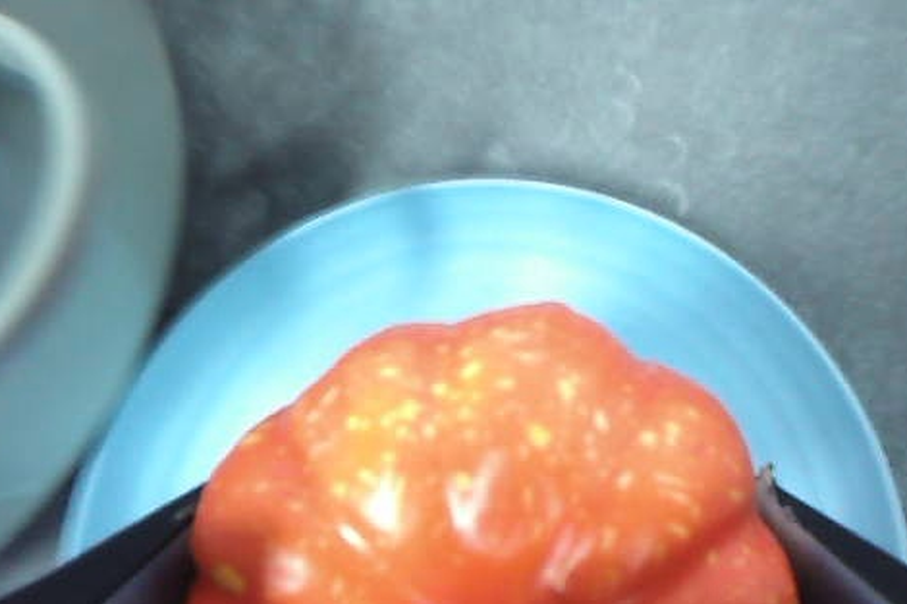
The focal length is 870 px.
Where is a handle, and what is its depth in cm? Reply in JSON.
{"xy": [62, 164], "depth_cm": 13.6}
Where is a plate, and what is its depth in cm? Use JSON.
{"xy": [437, 251], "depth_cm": 24.3}
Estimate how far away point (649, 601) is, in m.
0.095
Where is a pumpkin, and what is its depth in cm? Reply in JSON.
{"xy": [493, 541], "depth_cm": 9.3}
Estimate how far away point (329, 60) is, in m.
0.273
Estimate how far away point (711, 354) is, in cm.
23.4
